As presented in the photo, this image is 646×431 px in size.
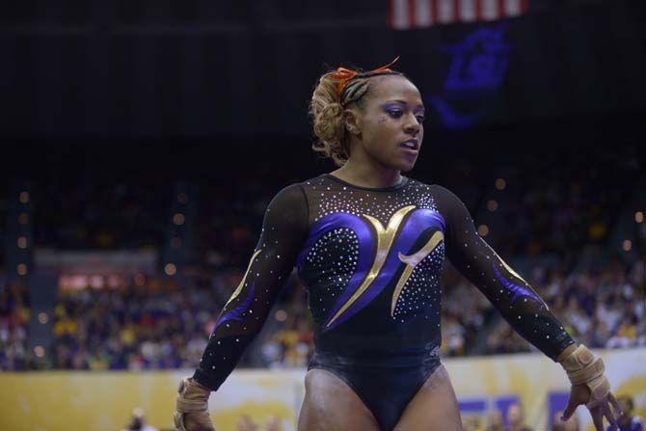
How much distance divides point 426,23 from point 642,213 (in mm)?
6124

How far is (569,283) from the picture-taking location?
3681 cm

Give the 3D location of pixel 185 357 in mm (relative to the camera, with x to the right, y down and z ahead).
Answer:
(-2524, 2604, 35625)

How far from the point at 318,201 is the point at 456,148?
41.6 meters

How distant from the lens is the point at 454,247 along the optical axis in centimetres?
757

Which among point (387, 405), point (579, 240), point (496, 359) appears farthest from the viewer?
point (579, 240)

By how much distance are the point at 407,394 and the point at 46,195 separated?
45399 millimetres

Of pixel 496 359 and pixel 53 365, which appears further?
pixel 53 365

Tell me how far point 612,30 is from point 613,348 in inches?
533

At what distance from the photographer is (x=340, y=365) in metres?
6.87

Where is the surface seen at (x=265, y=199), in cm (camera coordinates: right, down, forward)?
(-153, -44, 5169)

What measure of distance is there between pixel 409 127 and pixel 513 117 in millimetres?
35967

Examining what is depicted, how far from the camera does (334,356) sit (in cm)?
692

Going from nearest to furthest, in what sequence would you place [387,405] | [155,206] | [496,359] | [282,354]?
[387,405] < [496,359] < [282,354] < [155,206]

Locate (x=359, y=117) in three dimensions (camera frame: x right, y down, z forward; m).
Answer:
(0.14, -0.38, 7.49)

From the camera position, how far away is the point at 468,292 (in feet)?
132

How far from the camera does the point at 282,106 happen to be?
45.6 metres

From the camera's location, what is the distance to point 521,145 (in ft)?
157

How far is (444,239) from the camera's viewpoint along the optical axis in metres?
7.40

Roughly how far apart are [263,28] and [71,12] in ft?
14.6

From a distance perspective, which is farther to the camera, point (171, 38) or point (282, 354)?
point (171, 38)

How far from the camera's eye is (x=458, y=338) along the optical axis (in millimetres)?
35406

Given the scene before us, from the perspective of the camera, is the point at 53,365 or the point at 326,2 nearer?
the point at 53,365
